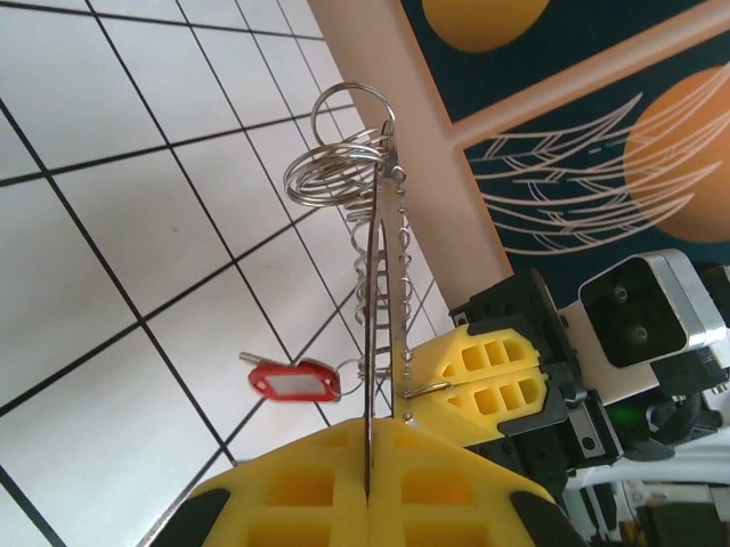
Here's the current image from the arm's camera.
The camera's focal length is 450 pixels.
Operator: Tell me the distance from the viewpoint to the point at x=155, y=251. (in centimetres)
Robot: 30.4
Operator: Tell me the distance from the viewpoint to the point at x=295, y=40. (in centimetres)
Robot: 57.5
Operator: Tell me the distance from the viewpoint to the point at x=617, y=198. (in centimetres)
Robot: 66.1
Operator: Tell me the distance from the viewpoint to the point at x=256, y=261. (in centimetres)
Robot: 38.7
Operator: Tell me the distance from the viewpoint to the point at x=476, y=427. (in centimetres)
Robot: 18.6
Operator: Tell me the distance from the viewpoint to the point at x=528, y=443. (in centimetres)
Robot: 23.5
